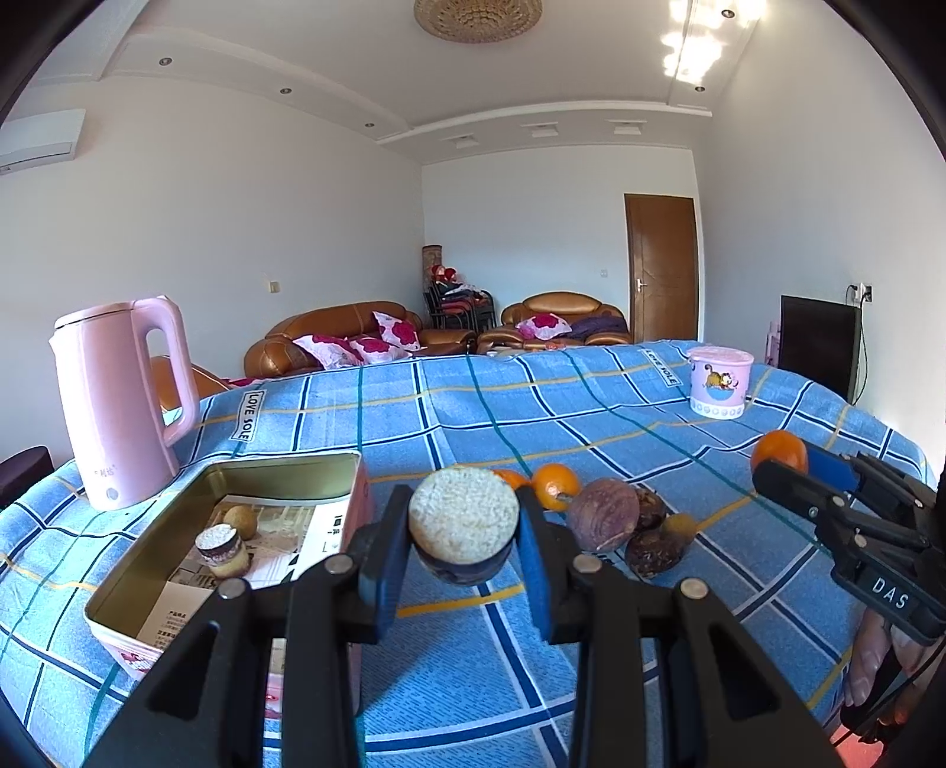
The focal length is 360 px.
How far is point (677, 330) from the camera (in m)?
3.771
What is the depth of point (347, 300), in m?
3.270
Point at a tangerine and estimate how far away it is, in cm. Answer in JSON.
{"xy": [554, 486], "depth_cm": 25.6}
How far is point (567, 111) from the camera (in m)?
2.650
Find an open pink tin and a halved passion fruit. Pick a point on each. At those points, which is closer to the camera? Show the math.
Open pink tin: at (331, 473), depth ~ 27.9 cm
Halved passion fruit: at (463, 517), depth ~ 10.4 cm
Comparison: 10.4 < 27.9
Closer to the camera: halved passion fruit
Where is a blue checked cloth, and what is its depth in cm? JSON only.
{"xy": [592, 414], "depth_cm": 43.5}
